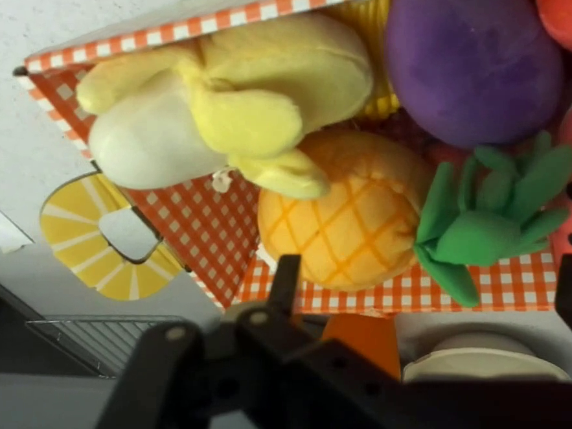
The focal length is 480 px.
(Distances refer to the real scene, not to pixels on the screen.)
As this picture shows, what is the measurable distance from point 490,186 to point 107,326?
0.51 m

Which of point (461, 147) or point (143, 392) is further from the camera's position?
point (461, 147)

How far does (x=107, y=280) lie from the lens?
0.822 ft

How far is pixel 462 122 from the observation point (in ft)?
0.63

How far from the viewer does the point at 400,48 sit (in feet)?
0.64

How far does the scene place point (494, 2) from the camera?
0.17 metres

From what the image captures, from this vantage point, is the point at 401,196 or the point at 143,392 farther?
the point at 401,196

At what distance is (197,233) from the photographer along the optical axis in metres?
0.27

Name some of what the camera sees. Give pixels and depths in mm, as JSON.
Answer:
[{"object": "peeled banana", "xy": [282, 73], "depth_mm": 189}, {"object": "purple toy", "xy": [469, 59], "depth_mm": 180}, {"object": "pineapple", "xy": [339, 218], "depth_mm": 207}, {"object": "pale bowl", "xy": [483, 358], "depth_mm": 398}]

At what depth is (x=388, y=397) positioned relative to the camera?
0.08 metres

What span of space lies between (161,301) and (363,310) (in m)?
0.30

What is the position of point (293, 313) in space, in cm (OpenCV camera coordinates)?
(0.2, 2.7, 13.1)

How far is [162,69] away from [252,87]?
34mm

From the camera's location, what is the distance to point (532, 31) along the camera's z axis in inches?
6.92

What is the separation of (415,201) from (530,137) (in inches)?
2.20

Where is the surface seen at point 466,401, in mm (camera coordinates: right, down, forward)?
(34, 35, 86)

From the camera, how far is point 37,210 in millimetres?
435

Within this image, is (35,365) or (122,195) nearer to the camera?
(122,195)
